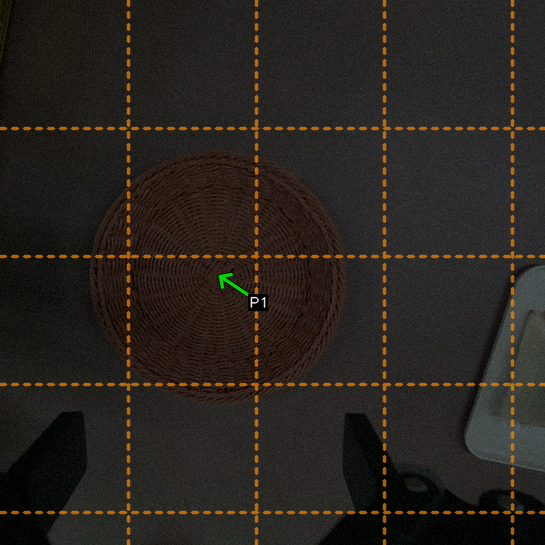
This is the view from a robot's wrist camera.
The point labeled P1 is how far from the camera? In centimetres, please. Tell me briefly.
Roughly 55 centimetres.
